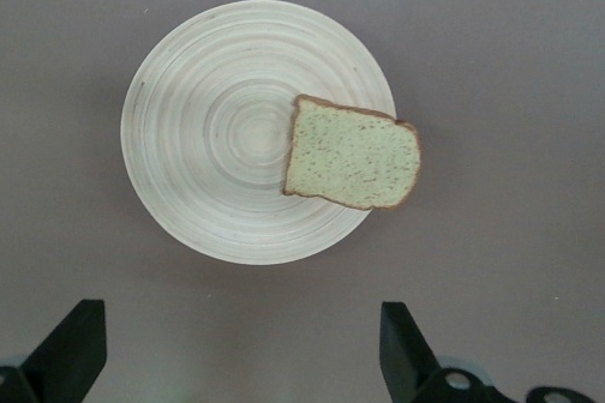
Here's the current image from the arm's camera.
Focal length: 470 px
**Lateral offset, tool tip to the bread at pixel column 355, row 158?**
3.8 in to the right.

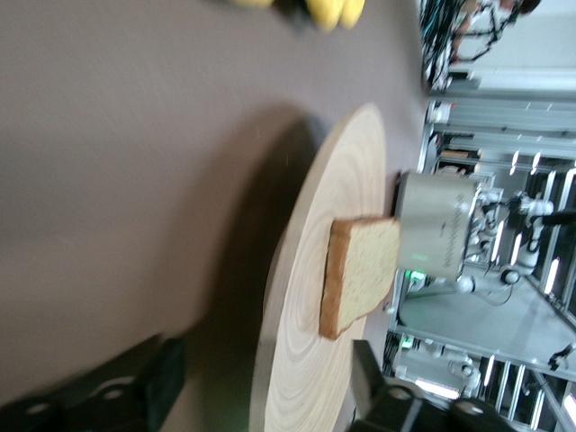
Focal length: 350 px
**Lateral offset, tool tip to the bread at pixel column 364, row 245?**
2.7 in to the right.

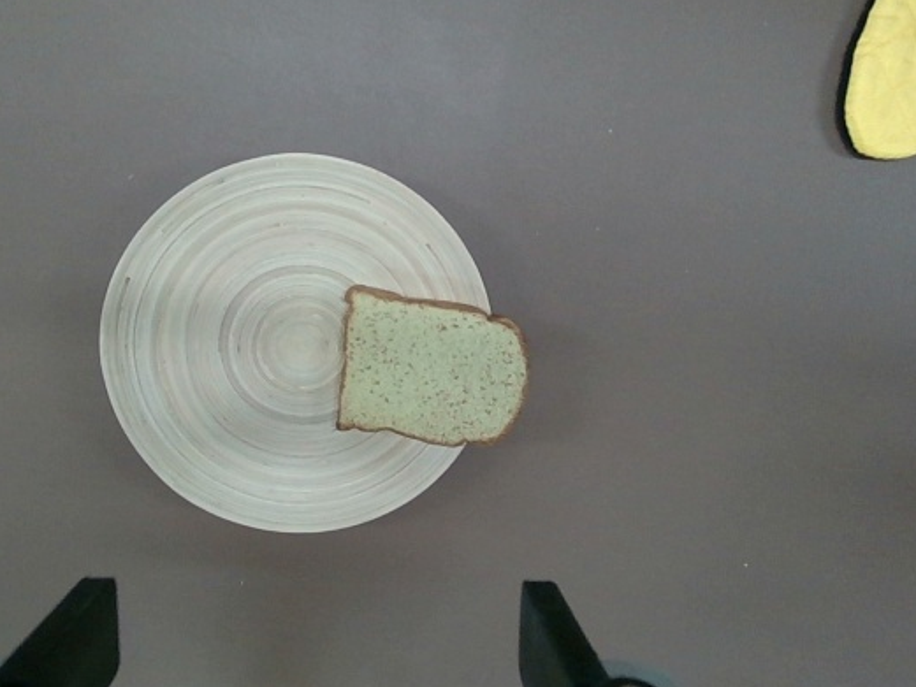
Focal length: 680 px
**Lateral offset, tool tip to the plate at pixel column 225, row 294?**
3.9 in to the left.

